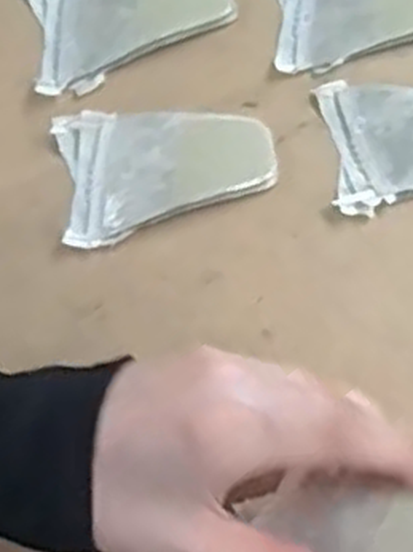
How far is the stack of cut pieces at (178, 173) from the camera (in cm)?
43.6
